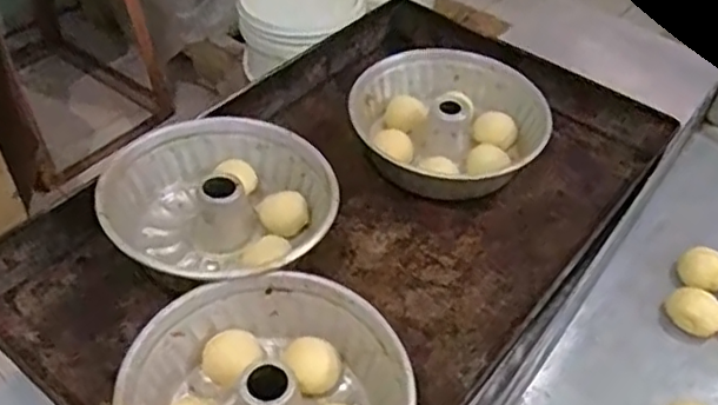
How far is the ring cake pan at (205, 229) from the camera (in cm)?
69.9
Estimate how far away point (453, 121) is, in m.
0.780
